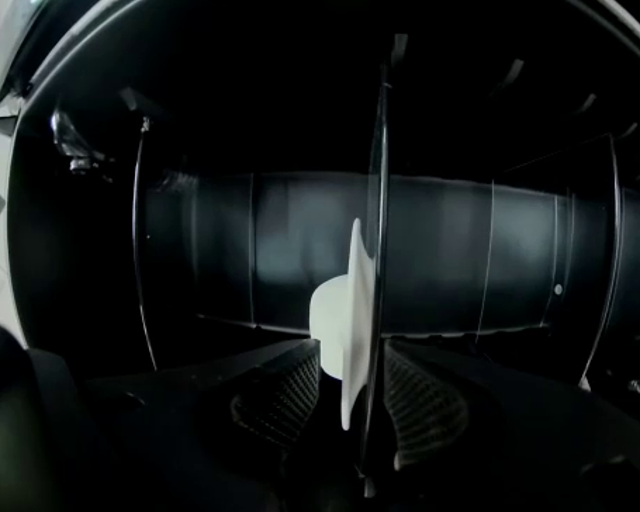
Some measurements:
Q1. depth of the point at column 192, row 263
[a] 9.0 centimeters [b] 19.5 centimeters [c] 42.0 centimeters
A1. [c]

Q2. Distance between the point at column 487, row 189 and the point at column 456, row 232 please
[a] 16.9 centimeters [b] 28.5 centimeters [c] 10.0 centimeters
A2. [c]

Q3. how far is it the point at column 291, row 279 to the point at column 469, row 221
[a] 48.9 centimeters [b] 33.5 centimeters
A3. [b]

